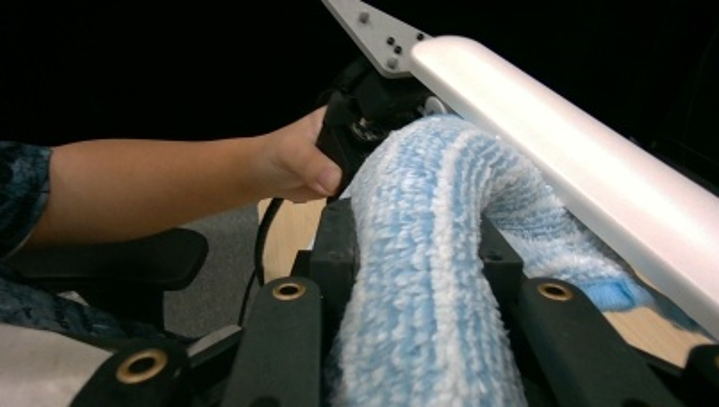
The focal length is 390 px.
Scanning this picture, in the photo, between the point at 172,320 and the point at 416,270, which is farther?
the point at 172,320

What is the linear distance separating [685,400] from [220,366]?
0.077m

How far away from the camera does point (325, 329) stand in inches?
3.01

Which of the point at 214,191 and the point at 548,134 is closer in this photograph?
the point at 548,134

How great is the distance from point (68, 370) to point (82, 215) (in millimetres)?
135

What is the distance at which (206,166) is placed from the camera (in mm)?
334

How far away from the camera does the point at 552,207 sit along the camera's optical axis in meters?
0.122

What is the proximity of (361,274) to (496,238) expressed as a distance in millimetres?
31

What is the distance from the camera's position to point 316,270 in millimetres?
75

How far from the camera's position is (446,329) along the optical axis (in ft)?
0.206

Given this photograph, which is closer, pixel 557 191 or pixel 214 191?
pixel 557 191

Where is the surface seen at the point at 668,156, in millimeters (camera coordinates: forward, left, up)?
(1663, -1346, 206)

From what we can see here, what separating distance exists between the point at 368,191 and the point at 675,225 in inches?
3.01

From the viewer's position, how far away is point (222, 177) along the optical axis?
1.094 feet

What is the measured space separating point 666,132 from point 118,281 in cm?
199.0

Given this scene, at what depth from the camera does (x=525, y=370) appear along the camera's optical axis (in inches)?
2.71

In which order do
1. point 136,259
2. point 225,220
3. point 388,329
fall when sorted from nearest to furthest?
point 388,329
point 136,259
point 225,220

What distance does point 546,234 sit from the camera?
12.3cm

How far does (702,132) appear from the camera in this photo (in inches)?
58.27

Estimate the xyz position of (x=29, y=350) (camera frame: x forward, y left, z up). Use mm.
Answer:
(286, 243, -108)

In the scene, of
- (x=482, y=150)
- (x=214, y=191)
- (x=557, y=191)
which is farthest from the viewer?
(x=214, y=191)

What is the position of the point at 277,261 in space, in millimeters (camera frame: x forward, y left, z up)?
(504, 106, -75)

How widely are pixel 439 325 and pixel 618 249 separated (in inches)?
2.77
